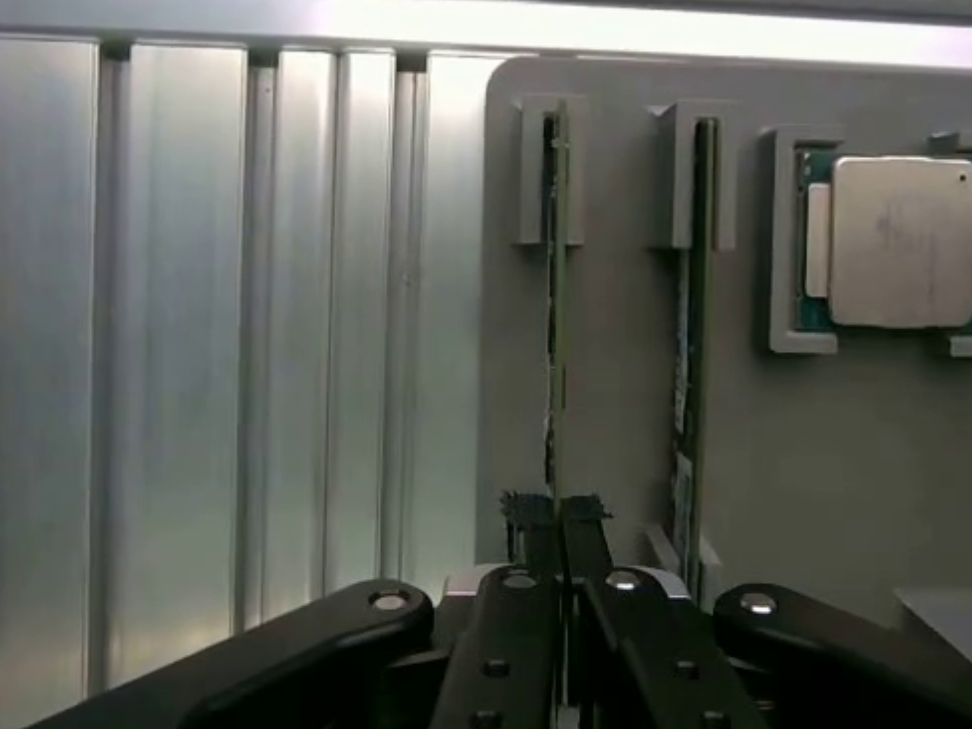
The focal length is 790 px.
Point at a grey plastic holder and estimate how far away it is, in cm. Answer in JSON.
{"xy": [534, 106], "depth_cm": 18.5}
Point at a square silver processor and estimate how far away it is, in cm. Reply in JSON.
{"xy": [907, 210], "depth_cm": 19.4}
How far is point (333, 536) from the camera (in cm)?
21.7
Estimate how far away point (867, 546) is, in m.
0.210
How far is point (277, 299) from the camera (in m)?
0.216
